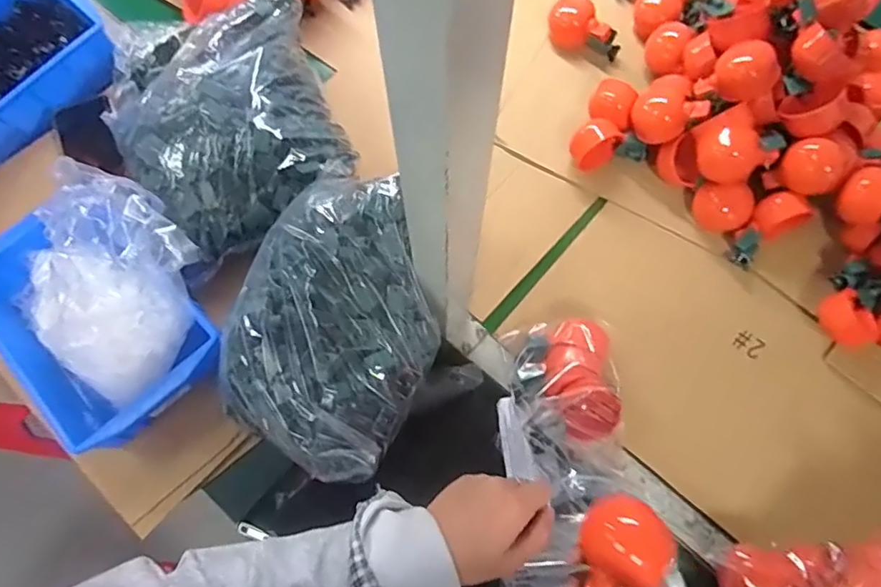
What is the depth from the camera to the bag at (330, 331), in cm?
51.4
